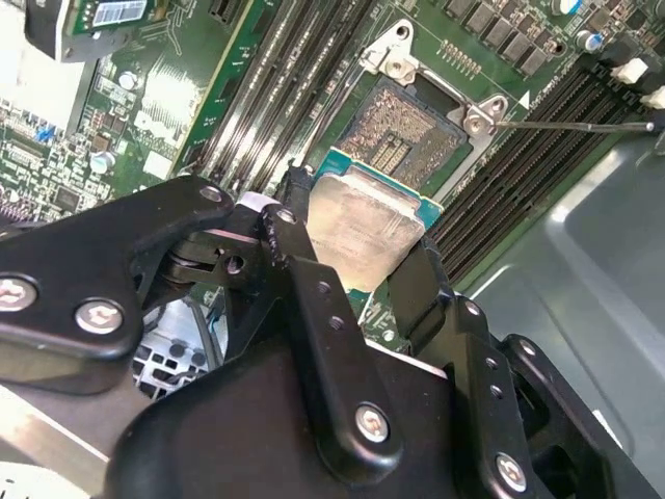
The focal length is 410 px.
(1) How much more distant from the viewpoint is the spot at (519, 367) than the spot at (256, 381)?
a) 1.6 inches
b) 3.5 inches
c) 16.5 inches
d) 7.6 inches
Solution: a
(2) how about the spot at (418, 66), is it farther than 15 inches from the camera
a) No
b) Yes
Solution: a
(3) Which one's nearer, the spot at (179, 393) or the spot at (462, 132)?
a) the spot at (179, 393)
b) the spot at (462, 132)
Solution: a
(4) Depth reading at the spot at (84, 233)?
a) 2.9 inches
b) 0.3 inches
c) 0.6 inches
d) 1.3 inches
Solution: a
